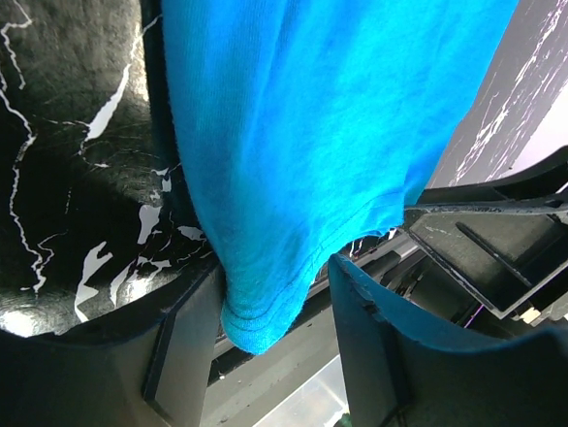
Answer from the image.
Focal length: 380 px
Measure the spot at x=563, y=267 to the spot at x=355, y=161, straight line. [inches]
5.0 in

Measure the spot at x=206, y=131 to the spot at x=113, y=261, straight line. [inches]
1.9 in

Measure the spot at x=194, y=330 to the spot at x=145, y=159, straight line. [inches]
1.9 in

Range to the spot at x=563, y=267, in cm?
19.2 cm

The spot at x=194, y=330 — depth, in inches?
4.2 in

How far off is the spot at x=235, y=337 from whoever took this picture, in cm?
15.1 cm

